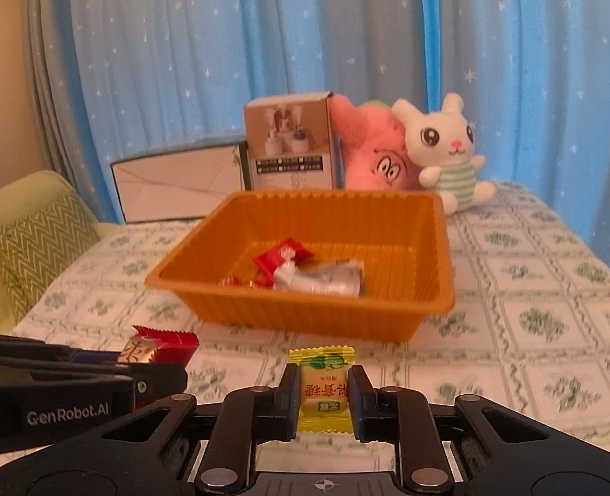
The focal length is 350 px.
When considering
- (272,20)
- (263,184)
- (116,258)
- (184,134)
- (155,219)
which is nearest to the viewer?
(116,258)

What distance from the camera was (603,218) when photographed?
24.50 inches

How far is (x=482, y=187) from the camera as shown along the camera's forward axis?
505 millimetres

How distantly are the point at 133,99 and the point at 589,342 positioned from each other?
1.311m

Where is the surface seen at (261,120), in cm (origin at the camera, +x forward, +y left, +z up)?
(54.5, 7.1, 20.4)

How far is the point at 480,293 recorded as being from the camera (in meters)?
0.341

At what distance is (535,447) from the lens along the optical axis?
53 mm

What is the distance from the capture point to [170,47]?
0.878 m

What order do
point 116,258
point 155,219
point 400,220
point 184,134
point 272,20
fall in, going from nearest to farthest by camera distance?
1. point 400,220
2. point 116,258
3. point 155,219
4. point 272,20
5. point 184,134

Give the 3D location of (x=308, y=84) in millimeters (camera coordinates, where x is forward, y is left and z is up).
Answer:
(802, -5, 396)

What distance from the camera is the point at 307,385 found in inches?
5.22

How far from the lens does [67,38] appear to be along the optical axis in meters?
1.005

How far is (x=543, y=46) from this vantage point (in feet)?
1.782

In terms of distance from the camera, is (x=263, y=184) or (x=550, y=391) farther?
(x=263, y=184)

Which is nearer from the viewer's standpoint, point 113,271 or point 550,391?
point 550,391

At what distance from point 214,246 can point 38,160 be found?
4.973 ft

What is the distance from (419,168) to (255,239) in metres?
0.288

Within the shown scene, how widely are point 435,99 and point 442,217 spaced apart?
0.428 m

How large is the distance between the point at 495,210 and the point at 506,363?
34.4 cm

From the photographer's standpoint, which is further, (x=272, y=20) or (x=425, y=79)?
(x=272, y=20)

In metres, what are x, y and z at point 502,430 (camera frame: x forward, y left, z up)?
(0.068, -0.047, -0.042)

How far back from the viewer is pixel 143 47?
0.926 m

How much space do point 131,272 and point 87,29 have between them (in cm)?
113.9
